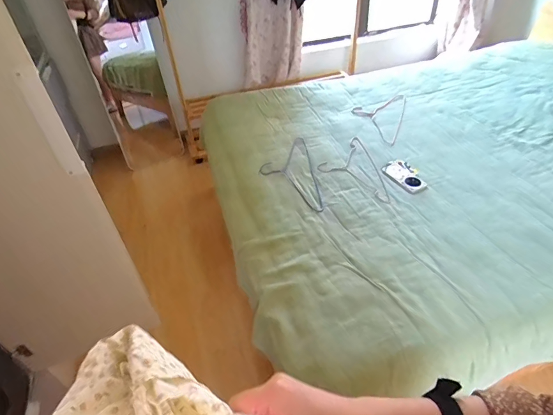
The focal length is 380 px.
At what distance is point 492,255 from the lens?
106.6cm

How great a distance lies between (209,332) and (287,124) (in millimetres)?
943

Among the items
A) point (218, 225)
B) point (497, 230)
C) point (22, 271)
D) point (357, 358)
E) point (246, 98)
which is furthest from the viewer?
point (218, 225)

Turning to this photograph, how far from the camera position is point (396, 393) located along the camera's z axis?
837 millimetres

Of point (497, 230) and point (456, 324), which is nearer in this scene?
point (456, 324)

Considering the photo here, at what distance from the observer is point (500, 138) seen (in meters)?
1.531

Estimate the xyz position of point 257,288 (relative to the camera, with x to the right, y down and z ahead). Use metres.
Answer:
(-0.055, 0.228, 1.066)

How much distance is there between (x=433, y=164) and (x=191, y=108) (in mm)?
1514

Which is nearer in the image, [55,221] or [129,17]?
[55,221]

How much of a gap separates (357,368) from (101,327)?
0.814 m

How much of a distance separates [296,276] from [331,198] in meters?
0.361

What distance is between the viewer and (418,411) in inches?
13.36

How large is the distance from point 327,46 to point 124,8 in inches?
52.51

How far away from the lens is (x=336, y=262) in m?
1.107

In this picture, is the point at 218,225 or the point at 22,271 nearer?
the point at 22,271

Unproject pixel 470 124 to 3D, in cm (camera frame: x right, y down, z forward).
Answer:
(82.2, -35.1, 159.8)

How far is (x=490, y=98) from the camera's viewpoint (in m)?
1.725

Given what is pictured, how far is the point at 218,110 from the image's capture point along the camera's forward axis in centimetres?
171.2

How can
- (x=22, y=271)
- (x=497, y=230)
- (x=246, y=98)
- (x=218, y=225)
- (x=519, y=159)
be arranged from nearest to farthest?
(x=22, y=271)
(x=497, y=230)
(x=519, y=159)
(x=246, y=98)
(x=218, y=225)

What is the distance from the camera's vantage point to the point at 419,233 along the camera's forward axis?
1.169 m

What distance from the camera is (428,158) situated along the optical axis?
142.4 centimetres

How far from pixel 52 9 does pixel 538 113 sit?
7.820ft

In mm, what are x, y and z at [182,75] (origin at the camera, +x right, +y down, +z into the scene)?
(-619, -870, 2475)
